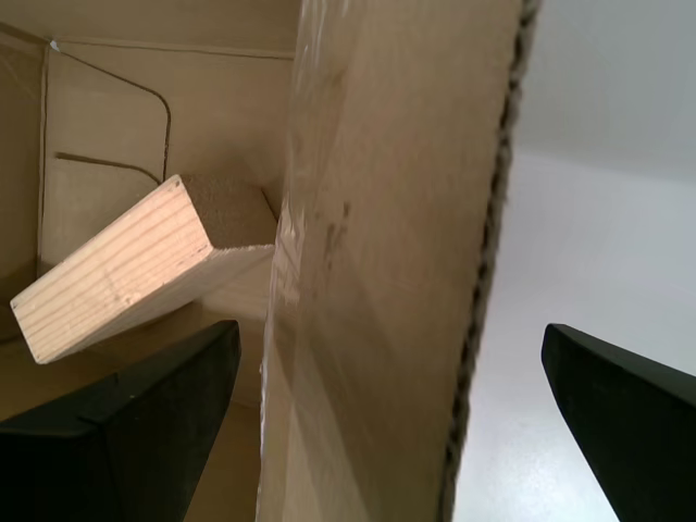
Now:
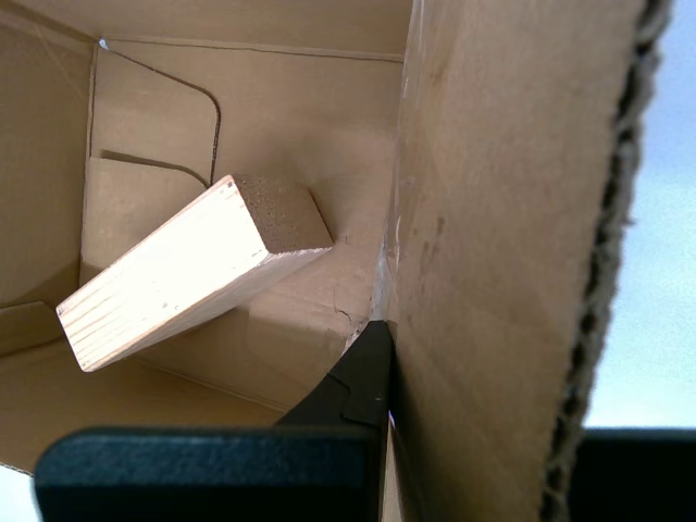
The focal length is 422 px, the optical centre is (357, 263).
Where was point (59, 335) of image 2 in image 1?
[17, 333]
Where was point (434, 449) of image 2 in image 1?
on the gripper
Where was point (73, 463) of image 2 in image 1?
on the gripper
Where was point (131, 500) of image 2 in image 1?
on the gripper
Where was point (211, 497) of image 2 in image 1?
on the gripper
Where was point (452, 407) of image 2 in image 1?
on the gripper
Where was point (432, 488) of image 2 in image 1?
on the gripper
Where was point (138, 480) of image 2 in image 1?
on the gripper
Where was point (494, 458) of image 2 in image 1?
on the gripper
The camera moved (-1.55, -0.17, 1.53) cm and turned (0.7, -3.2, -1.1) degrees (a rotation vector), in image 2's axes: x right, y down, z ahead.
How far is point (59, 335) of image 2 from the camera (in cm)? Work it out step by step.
In image 1: (17, 333)
Lens distortion: small
With the camera's turn undone = (17, 333) rotated by (-0.7, 3.2, 1.1) degrees = (52, 329)
Shift in x = 52 − 59 = -7 px, too small to triangulate
Depth ≈ 27.2 cm
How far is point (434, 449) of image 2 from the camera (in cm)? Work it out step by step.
In image 1: it moves with the camera, so can't triangulate
Depth ≈ 6.7 cm
